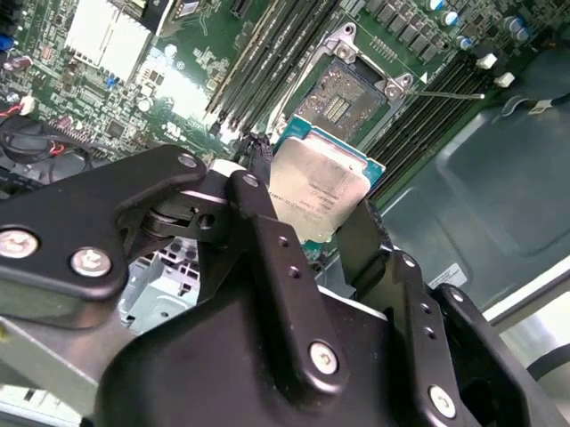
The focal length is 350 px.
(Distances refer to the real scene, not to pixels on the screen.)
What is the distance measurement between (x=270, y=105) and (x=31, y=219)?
222mm

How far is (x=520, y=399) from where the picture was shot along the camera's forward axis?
0.084 meters

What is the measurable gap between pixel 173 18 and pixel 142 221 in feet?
0.410

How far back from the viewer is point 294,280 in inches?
3.09

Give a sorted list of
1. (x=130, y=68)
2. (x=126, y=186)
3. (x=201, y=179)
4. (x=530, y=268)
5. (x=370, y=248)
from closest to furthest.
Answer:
(x=126, y=186)
(x=201, y=179)
(x=370, y=248)
(x=530, y=268)
(x=130, y=68)

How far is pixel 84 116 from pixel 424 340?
0.287m

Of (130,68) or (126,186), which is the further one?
(130,68)

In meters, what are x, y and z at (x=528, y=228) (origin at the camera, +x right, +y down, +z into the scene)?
(0.134, 0.010, 0.192)

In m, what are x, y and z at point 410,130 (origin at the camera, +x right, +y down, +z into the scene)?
(0.099, -0.063, 0.277)

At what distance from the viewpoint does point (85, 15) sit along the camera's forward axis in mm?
227

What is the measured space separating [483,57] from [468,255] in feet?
0.440

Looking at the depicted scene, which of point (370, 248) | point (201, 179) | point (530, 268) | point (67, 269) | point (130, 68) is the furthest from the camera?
point (130, 68)

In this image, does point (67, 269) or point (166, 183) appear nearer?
point (67, 269)

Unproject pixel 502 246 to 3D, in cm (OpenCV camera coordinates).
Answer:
(12.5, 2.1, 19.9)

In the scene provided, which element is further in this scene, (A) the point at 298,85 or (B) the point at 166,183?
(A) the point at 298,85

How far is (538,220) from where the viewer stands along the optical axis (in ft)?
0.620

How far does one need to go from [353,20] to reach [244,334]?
0.768 ft

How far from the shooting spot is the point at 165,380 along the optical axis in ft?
0.176

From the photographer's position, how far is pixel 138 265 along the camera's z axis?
1.034ft

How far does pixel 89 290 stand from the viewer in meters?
0.059

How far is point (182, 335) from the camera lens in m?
0.062

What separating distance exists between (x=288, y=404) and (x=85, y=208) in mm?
55

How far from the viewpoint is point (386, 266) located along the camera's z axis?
0.123 meters
